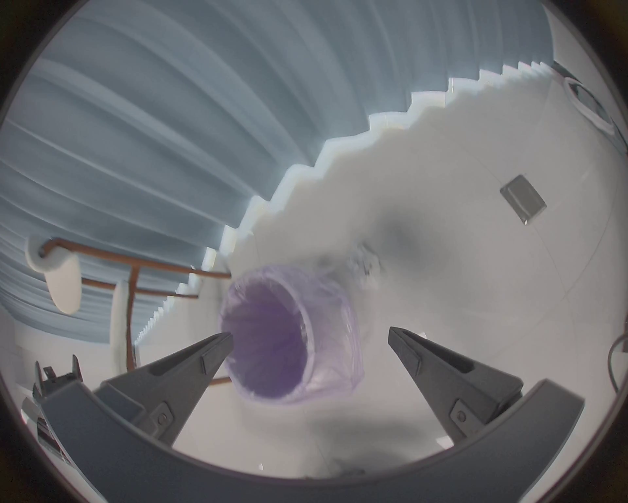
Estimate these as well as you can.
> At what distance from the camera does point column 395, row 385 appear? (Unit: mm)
The camera is 313 millimeters from point column 395, row 385.
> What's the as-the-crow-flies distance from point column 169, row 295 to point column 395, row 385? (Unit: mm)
Close to 1024 millimeters.
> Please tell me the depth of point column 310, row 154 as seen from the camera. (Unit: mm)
I'd estimate 536 millimeters.
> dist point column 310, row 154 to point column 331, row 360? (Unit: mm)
Estimated: 588 millimeters.
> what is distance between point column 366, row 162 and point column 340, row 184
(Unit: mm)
Approximately 115 millimeters.
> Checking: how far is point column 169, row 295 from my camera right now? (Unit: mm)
Close to 697 millimeters.
